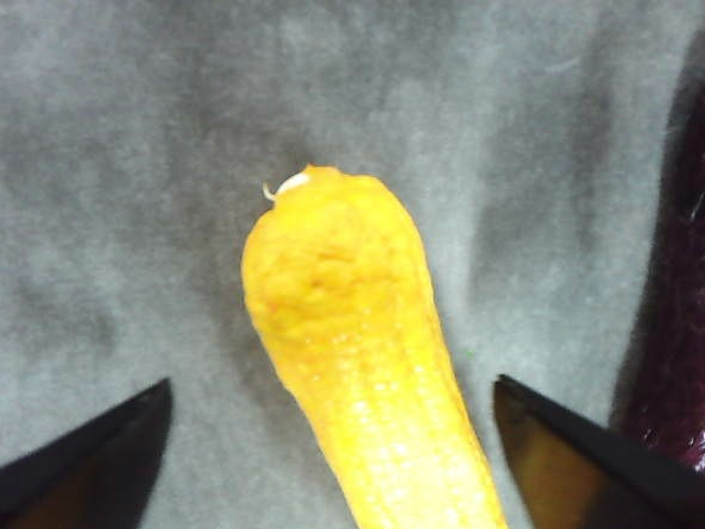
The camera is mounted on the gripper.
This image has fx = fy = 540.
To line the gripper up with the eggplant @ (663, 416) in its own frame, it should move 99 mm right and 22 mm down.
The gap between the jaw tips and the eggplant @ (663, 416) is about 104 mm.
